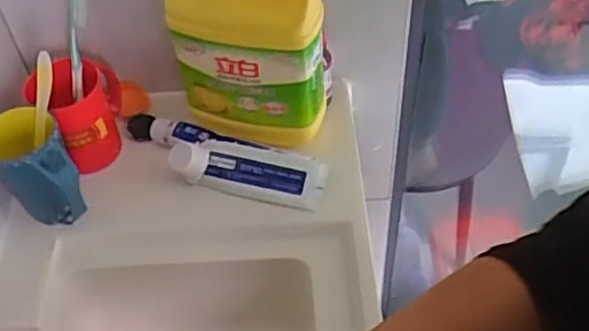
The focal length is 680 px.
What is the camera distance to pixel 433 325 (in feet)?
1.376

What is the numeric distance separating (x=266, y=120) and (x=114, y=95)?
0.657 ft

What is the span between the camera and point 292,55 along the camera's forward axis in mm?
628

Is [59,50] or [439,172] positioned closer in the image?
[59,50]

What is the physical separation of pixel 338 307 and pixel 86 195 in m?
0.291

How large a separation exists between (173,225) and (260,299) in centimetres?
11.9

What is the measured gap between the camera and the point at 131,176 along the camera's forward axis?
73.6 cm

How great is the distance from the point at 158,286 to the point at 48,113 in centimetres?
20.9

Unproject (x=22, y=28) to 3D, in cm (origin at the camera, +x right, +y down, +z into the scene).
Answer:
(-30.8, -15.5, 75.3)

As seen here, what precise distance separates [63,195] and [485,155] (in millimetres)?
1720

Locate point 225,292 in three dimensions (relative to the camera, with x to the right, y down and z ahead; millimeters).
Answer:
(-72, 132, 703)

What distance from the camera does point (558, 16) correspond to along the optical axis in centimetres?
229.5

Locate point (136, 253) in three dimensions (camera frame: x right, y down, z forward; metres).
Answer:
(-0.160, 0.089, 0.679)

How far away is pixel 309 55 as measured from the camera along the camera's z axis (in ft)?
2.094

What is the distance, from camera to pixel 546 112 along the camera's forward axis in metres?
2.271

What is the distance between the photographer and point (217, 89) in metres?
0.697

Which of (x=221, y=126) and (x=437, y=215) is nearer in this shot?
(x=221, y=126)

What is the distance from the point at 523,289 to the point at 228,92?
0.370m

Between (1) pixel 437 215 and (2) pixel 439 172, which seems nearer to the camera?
(1) pixel 437 215

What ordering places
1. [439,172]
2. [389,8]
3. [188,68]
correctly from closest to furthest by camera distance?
[188,68], [389,8], [439,172]

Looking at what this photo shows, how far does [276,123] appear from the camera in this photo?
70.9 cm

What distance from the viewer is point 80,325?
0.708 meters

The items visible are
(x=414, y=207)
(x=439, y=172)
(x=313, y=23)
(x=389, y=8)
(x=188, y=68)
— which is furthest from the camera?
(x=439, y=172)
